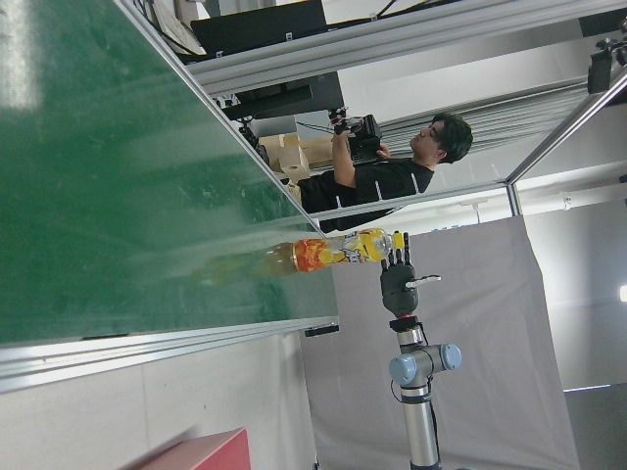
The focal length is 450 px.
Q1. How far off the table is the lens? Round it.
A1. 16 centimeters.

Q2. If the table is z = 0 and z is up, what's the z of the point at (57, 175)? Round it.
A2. 0 centimeters.

